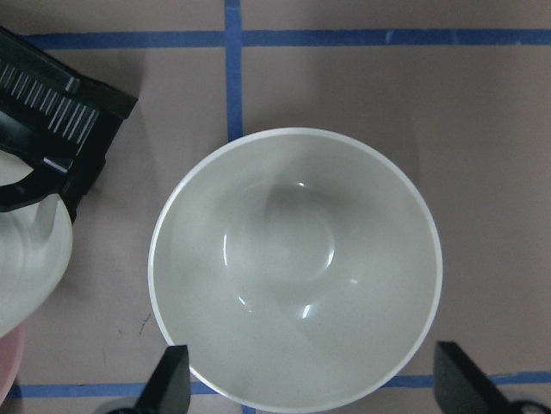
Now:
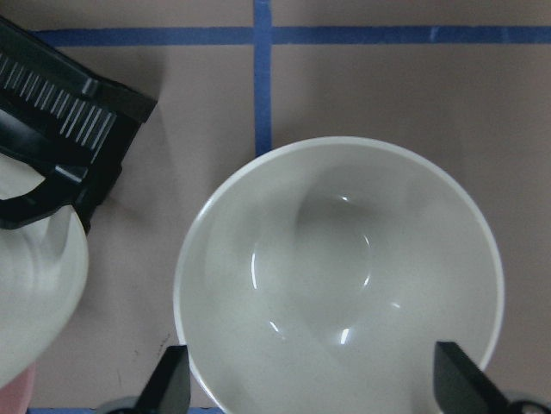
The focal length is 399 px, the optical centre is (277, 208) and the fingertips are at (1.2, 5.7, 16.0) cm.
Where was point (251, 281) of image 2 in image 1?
[224, 262]
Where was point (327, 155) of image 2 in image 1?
[286, 144]
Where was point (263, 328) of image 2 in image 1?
[235, 305]
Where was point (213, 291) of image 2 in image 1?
[187, 271]
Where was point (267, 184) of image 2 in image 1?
[234, 171]
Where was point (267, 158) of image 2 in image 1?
[231, 146]
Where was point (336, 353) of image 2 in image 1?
[301, 326]
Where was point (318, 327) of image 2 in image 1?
[285, 303]
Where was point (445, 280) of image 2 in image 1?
[396, 259]
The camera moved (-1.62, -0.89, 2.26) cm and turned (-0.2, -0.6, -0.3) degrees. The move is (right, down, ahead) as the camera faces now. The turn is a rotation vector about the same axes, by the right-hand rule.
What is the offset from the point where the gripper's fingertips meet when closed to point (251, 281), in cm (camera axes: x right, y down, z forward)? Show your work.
In image 1: (224, 262)
Lens distortion: small
With the camera's turn undone = (224, 262) rotated by (0.2, 0.6, 0.3) degrees = (228, 260)
Disparity in x = 228 - 251 = -23 px
Pixels from centre = 228 - 277 = -49 px
Depth = (focal length * move right - pixels from centre * move ahead) / disparity = (399 * (-1.62) - (-49) * 2.26) / (-23) = (-646.38 - (-110.74)) / (-23) = -535.64 / (-23) = 23.3 cm
Right of the camera = (x - centre x) * depth / focal length = (251 - 277) * 23.3 / 399 = -1.5 cm
Down from the camera = (y - centre y) * depth / focal length = (281 - 208) * 23.3 / 399 = 4.3 cm
Offset = (right, down, depth) - fingertips = (-1.5, 4.3, 23.3) - (1.2, 5.7, 16.0) = (-2.7, -1.4, 7.3) cm
Between the fingers? no
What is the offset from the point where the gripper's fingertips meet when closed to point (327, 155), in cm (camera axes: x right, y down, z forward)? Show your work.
In image 1: (286, 144)
Lens distortion: small
With the camera's turn undone = (286, 144) rotated by (0.2, 0.6, 0.3) degrees = (291, 143)
Disparity in x = 291 - 327 = -36 px
Pixels from centre = 291 - 277 = 14 px
Depth = (focal length * move right - pixels from centre * move ahead) / disparity = (399 * (-1.62) - 14 * 2.26) / (-36) = (-646.38 - 31.64) / (-36) = -678.02 / (-36) = 18.8 cm
Right of the camera = (x - centre x) * depth / focal length = (327 - 277) * 18.8 / 399 = 2.4 cm
Down from the camera = (y - centre y) * depth / focal length = (155 - 208) * 18.8 / 399 = -2.5 cm
Offset = (right, down, depth) - fingertips = (2.4, -2.5, 18.8) - (1.2, 5.7, 16.0) = (1.2, -8.2, 2.8) cm
Between the fingers? no
